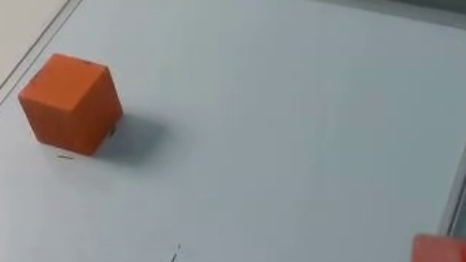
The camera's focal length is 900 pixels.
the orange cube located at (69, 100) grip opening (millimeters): 70
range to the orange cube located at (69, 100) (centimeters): 66.1
